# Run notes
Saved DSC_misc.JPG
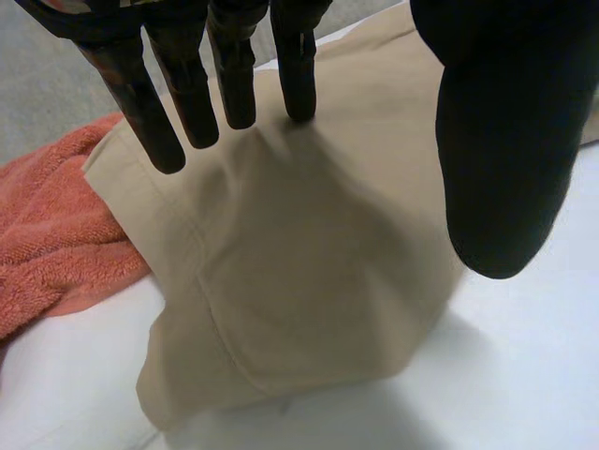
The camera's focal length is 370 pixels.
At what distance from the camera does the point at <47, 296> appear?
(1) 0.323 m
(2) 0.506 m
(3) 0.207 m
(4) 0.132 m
(3)
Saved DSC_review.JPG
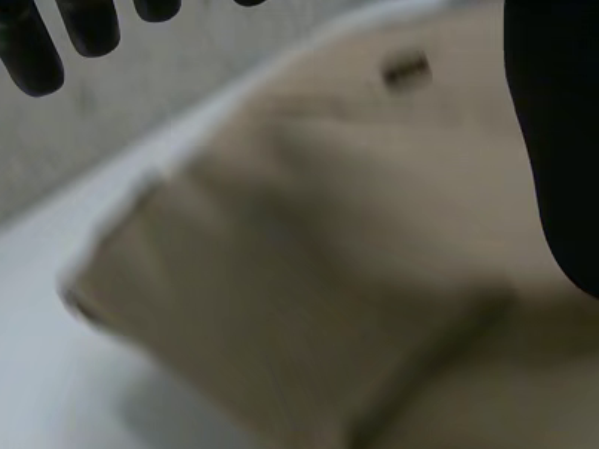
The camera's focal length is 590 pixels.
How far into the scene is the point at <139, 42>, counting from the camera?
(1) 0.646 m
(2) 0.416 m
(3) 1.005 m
(1)
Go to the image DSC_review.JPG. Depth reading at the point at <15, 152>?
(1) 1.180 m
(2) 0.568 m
(2)
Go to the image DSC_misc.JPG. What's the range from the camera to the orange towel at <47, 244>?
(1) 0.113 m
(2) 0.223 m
(2)
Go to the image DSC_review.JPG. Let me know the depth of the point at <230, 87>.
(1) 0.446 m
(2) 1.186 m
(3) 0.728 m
(3)
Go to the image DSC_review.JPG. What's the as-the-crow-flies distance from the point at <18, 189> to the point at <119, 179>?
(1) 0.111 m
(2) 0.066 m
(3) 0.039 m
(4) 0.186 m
(1)
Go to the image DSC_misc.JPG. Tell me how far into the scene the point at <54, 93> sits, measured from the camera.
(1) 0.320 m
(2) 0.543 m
(2)
